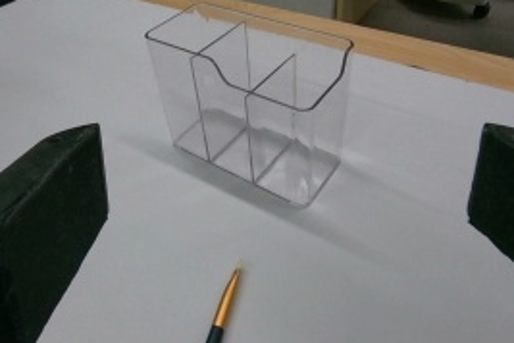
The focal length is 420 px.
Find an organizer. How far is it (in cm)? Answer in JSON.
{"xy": [251, 72], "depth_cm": 31.8}
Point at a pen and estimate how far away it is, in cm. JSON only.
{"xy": [224, 313], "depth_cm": 22.6}
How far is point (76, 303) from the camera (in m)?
0.240
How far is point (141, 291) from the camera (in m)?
0.243
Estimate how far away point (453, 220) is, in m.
0.268
